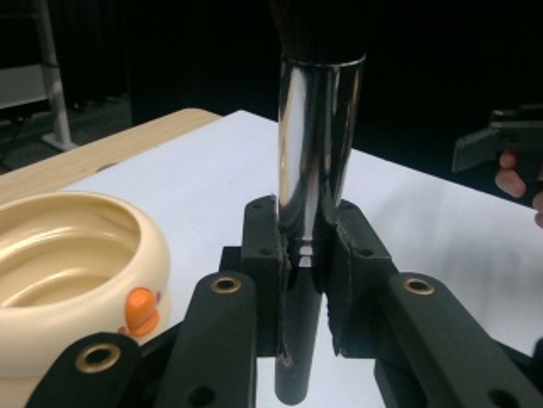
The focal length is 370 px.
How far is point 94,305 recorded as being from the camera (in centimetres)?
14.5

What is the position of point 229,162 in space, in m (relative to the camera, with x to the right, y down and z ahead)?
(-0.052, -0.052, 0.459)

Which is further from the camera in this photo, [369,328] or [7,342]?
[7,342]

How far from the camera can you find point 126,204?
197mm

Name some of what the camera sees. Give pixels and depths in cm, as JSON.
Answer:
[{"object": "shiny metal ferrule", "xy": [318, 145], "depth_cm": 7.3}]

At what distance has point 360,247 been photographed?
0.260 ft

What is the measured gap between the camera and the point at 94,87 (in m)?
2.018

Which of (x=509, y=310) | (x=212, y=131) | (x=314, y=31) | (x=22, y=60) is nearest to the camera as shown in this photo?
(x=314, y=31)

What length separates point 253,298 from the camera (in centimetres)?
6.8

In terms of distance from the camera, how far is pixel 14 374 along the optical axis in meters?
0.143

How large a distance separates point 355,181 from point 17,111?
192.3cm

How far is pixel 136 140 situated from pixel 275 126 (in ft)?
0.675

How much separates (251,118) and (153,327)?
0.462 m

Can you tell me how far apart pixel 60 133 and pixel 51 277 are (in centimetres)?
163.9

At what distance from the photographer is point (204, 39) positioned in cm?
121.7

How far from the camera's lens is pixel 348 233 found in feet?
0.282

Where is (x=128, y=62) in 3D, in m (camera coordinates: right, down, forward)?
(-0.554, -0.547, 1.408)

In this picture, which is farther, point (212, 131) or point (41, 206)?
point (212, 131)
